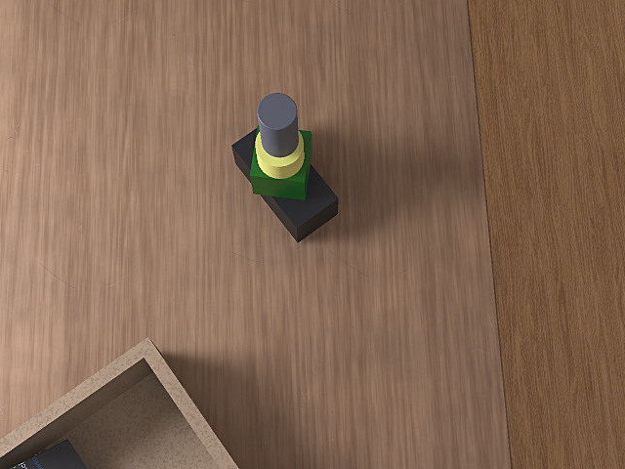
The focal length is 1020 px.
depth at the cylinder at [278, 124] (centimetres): 87.8
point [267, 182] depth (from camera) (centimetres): 98.2
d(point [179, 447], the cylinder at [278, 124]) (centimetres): 33.9
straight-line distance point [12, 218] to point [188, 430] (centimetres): 29.3
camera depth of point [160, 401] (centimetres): 100.9
